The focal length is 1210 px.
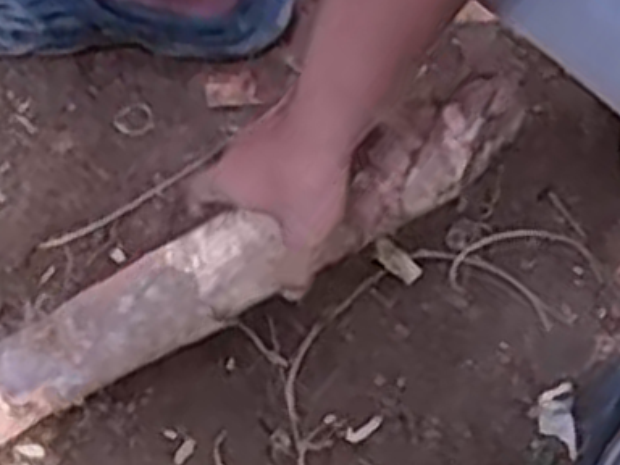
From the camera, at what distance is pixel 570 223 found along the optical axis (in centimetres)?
89.0

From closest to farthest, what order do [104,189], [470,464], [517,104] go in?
1. [517,104]
2. [470,464]
3. [104,189]

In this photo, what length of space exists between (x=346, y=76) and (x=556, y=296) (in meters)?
0.341

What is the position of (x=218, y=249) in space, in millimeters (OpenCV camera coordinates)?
(-57, 11, 766)

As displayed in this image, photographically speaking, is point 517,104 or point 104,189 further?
point 104,189

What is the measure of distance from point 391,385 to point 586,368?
14.0cm

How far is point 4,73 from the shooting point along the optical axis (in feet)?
3.132

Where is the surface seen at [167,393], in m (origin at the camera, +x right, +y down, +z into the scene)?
(-0.104, 0.117, 0.885)

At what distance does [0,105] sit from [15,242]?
0.360 feet

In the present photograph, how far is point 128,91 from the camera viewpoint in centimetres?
93.9

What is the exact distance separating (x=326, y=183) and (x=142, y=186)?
294mm

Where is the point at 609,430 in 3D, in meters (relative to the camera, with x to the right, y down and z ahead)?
(0.201, 0.133, 0.801)

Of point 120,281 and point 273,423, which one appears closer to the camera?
point 120,281

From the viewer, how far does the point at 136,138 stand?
0.922 meters

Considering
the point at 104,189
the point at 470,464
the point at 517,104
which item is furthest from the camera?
the point at 104,189

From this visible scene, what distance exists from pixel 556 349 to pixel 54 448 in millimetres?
370

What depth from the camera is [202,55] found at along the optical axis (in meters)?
0.928

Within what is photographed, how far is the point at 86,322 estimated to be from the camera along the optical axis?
2.569ft

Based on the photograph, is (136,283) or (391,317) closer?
(136,283)

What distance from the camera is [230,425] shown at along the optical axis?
869 millimetres

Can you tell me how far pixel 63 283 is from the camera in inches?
35.92

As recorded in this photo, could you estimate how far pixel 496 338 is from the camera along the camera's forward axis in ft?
2.848

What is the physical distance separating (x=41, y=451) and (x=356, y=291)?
255mm
